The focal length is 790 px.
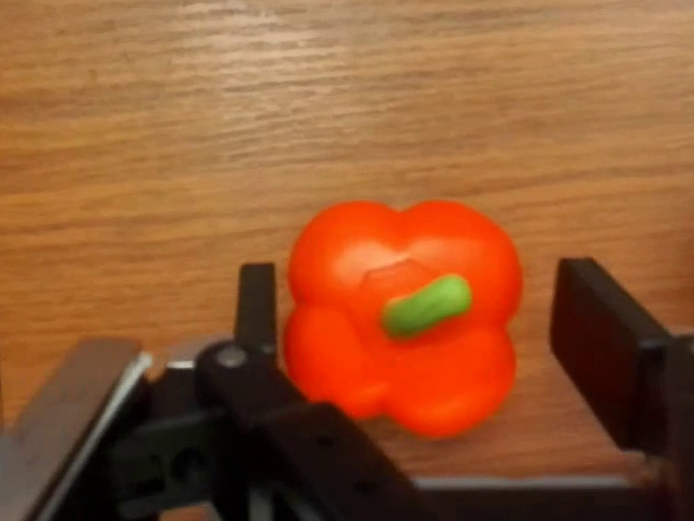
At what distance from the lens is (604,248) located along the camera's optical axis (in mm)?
216

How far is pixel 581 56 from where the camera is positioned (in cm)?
21.5

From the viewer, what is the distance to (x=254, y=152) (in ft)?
0.710

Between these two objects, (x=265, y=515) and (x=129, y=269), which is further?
(x=129, y=269)

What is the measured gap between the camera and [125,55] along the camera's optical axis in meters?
0.216

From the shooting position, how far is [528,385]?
0.715 feet

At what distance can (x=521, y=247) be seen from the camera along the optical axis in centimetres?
21.7

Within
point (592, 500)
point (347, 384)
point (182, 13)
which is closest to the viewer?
point (592, 500)

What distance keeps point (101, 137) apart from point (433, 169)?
0.305 ft

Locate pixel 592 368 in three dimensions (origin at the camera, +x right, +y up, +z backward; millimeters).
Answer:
(46, -20, -154)

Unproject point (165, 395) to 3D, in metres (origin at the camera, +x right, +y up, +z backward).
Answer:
(-0.028, -0.021, -0.120)

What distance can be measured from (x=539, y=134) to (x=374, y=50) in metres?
0.050

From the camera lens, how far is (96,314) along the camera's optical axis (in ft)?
0.717

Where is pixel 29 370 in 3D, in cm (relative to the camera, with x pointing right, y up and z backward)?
(-9.0, -3.1, -21.9)

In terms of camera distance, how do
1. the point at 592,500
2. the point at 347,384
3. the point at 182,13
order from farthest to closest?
1. the point at 182,13
2. the point at 347,384
3. the point at 592,500

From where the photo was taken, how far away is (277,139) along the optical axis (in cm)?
21.6

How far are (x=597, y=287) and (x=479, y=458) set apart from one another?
82 millimetres

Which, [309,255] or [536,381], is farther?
[536,381]

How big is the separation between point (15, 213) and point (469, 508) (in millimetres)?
170

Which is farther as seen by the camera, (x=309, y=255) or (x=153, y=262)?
(x=153, y=262)

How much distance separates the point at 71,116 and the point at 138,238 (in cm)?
4.0

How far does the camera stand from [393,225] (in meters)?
0.162

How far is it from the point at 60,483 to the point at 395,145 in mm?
144
